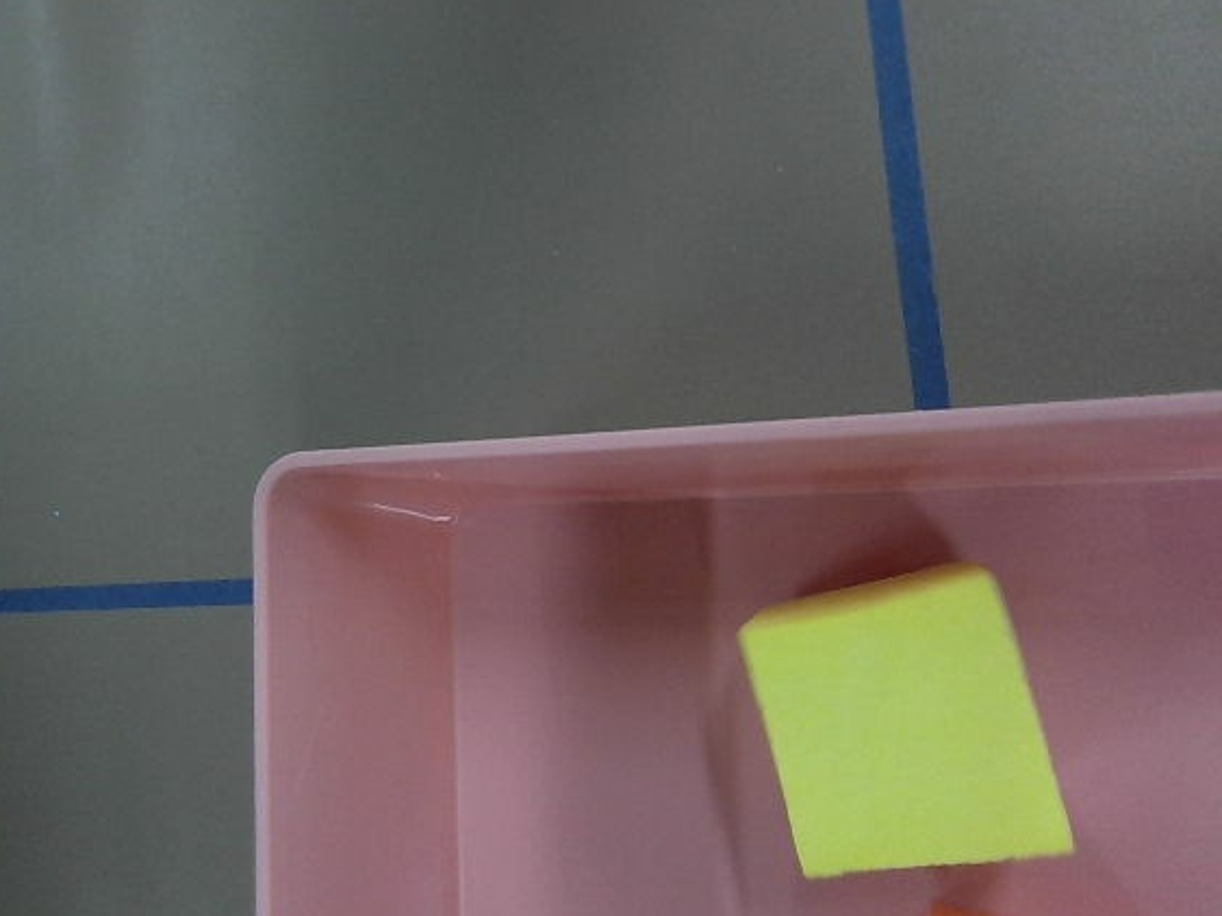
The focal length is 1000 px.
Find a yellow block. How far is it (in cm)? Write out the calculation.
Pixel: (901, 719)
Opposite edges: (864, 584), (940, 862)
Size in the image = √((940 - 864)² + (862 - 584)²) = 288 px
Actual size ≈ 6.6 cm
Depth = focal length × actual size / size in the image = 1000 × 6.6 / 288 = 22.9 cm
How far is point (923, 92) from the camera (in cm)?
31.1
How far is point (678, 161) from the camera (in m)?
0.338
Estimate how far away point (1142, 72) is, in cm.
29.0
